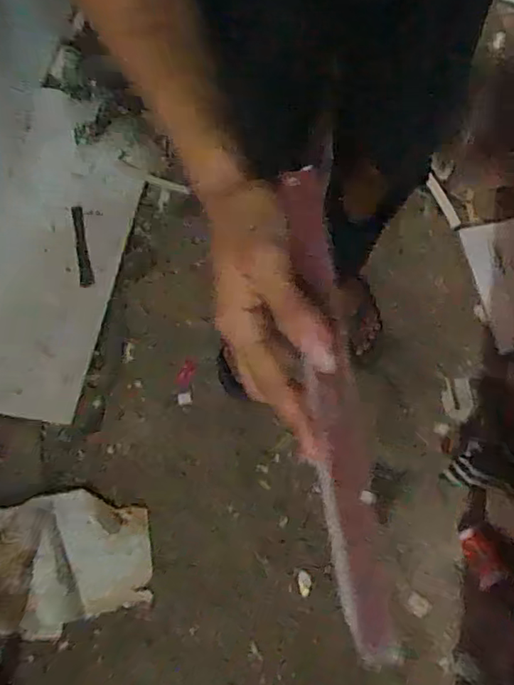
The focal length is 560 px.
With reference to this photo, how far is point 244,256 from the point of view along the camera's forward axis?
27.7 centimetres

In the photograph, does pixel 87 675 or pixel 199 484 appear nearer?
pixel 87 675

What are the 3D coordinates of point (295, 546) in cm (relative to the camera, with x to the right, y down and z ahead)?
(6.7, 34.8, 96.4)

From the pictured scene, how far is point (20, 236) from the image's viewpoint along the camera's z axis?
1.094 metres

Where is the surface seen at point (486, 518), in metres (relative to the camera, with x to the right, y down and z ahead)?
(0.398, 0.304, 0.948)

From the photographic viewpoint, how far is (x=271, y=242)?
273 mm

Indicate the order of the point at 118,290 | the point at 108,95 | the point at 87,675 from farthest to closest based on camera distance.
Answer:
the point at 108,95 > the point at 118,290 > the point at 87,675

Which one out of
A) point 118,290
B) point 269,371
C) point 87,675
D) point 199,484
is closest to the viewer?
point 269,371

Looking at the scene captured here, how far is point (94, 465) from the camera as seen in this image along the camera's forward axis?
40.31 inches

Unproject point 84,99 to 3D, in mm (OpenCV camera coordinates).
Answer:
(-407, -580, 1333)

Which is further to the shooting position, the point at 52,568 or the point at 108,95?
the point at 108,95

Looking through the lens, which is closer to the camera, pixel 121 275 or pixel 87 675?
pixel 87 675

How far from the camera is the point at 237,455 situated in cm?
103.6

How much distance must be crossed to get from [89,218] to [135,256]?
0.142 metres

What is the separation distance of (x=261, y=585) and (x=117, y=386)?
0.438 m

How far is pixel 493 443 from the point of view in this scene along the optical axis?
3.261 feet

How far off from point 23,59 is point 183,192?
1.427ft

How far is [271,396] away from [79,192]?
1.088 m

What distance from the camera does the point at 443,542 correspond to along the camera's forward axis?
0.947 metres

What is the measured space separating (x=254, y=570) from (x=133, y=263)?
2.062 ft

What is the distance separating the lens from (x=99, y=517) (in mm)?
978

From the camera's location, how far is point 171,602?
939mm

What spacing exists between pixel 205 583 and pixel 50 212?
0.824 meters
